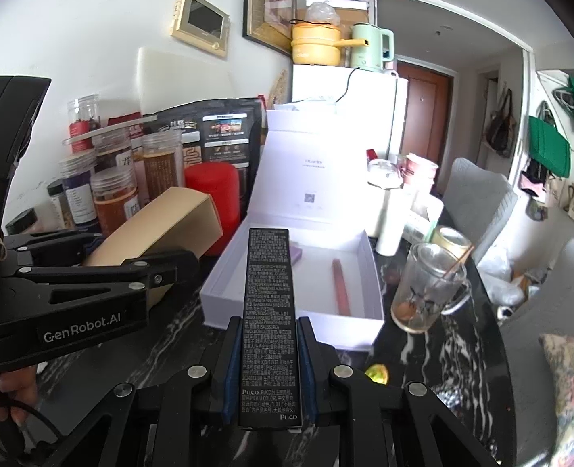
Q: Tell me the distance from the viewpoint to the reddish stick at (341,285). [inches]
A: 14.7 inches
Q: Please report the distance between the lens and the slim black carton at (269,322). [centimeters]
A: 11.0 centimeters
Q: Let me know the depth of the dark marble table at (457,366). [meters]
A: 0.252 meters
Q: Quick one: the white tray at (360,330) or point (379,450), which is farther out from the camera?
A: the white tray at (360,330)
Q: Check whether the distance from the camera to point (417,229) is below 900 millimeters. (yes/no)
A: yes
